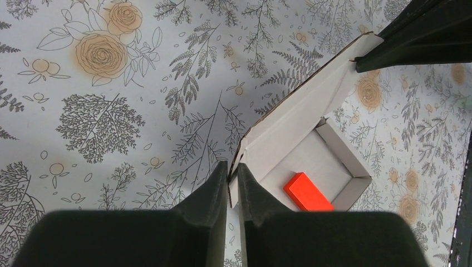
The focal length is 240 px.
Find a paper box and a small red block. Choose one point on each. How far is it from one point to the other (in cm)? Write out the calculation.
Paper box: pixel (320, 150), depth ≈ 27.2 cm
Small red block: pixel (300, 189), depth ≈ 24.0 cm
Offset across the image ≈ 4.8 cm
Depth offset = 27.2 - 24.0 = 3.2 cm
Distance = √(offset across the image² + depth offset²) = √(4.8² + 3.2²) = 5.8 cm
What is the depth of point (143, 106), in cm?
21.1
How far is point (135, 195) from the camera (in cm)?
20.3
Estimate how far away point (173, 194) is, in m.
0.215
